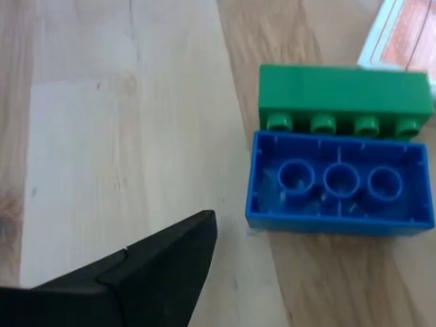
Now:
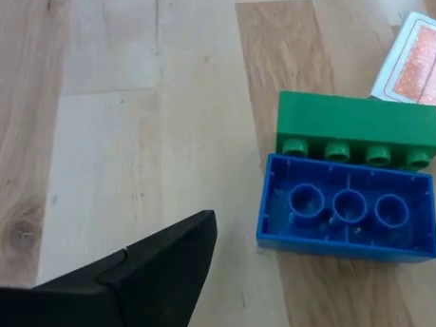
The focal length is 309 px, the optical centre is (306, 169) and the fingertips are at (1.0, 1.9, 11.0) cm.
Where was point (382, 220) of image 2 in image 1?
[375, 193]
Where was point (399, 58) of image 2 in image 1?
[385, 25]
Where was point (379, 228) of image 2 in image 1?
[373, 201]
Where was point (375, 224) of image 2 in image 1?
[369, 197]
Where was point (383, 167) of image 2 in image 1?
[373, 138]
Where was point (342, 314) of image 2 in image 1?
[337, 291]
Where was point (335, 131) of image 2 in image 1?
[320, 103]
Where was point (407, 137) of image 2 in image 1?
[395, 105]
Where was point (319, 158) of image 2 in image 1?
[306, 132]
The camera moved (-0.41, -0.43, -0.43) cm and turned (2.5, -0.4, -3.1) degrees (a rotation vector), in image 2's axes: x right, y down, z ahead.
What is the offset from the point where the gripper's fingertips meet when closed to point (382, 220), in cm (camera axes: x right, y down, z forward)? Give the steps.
In image 1: (375, 193)
Lens distortion: small
Without the rotation = (375, 193) rotated by (-2.5, 0.4, 3.1) degrees = (376, 210)
Parallax in y = 210 − 220 = -10 px
Pixels from centre = 210 − 169 = 41 px
Depth = (focal length × move down − pixels from centre × move ahead) ÷ parallax = (309 × (-0.43) − 41 × (-0.43)) ÷ (-10) = (-132.87 − (-17.63)) ÷ (-10) = -115.24 ÷ (-10) = 11.5 cm
Right of the camera = (x − centre x) × depth ÷ focal length = (382 − 306) × 11.5 ÷ 309 = 2.8 cm
Down from the camera = (y − centre y) × depth ÷ focal length = (220 − 169) × 11.5 ÷ 309 = 1.9 cm
From the fingertips = (right, down, depth) − fingertips = (2.8, 1.9, 11.5) − (1.0, 1.9, 11.0) = (1.8, 0.0, 0.5) cm
If I closed now, would that point be between the fingertips? maybe
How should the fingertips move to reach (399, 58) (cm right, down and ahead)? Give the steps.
In image 1: (385, 25)
Lens distortion: small
Without the rotation = (385, 25) rotated by (-2.5, 0.4, 3.1) degrees = (393, 45)
Parallax in y = 45 − 58 = -13 px
Pixels from centre = 45 − 169 = -124 px
Depth = (focal length × move down − pixels from centre × move ahead) ÷ parallax = (309 × (-0.43) − (-124) × (-0.43)) ÷ (-13) = (-132.87 − 53.32) ÷ (-13) = -186.19 ÷ (-13) = 14.3 cm
Right of the camera = (x − centre x) × depth ÷ focal length = (399 − 306) × 14.3 ÷ 309 = 4.3 cm
Down from the camera = (y − centre y) × depth ÷ focal length = (58 − 169) × 14.3 ÷ 309 = -5.1 cm
From the fingertips = (right, down, depth) − fingertips = (4.3, -5.1, 14.3) − (1.0, 1.9, 11.0) = (3.3, -7.0, 3.3) cm
If I closed now, would that point be between the fingertips? no
